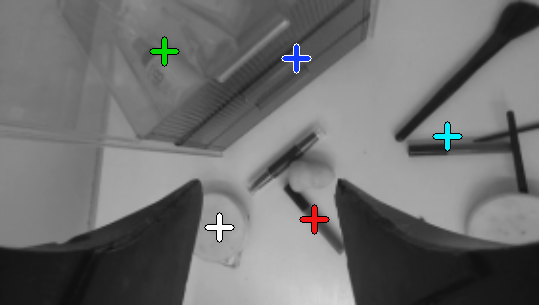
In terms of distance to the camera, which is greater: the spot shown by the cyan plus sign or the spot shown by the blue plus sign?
The spot shown by the cyan plus sign
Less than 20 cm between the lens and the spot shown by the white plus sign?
No
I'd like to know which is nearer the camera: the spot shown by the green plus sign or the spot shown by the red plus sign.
The spot shown by the green plus sign
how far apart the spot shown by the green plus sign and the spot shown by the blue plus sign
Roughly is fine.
Approx. 12 cm
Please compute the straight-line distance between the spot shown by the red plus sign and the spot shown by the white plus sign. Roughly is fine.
Approx. 12 cm
